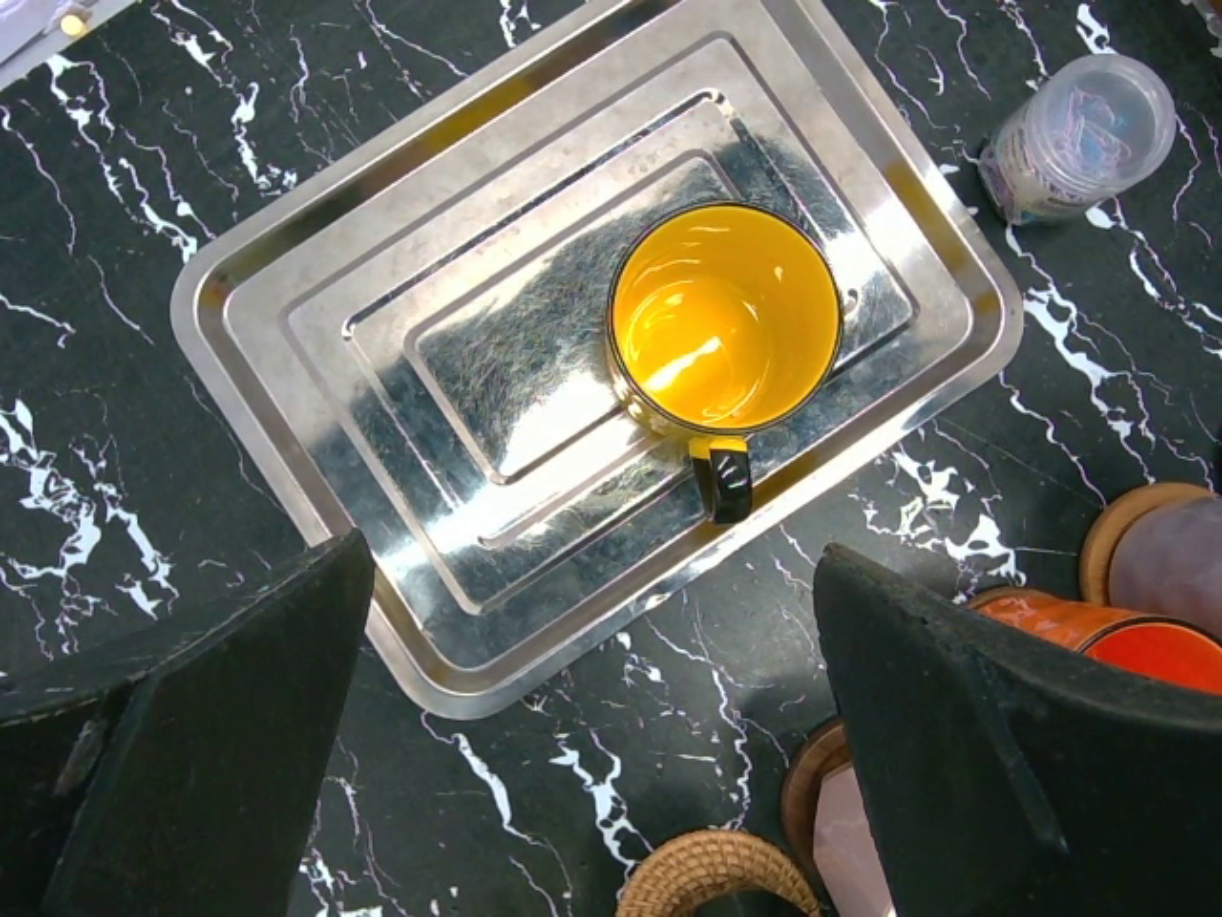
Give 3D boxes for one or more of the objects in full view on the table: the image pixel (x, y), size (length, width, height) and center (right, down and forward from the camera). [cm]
clear plastic jar: [1100, 125], [6.0, 5.7, 5.6], [21.0, -14.2, 34.9] cm

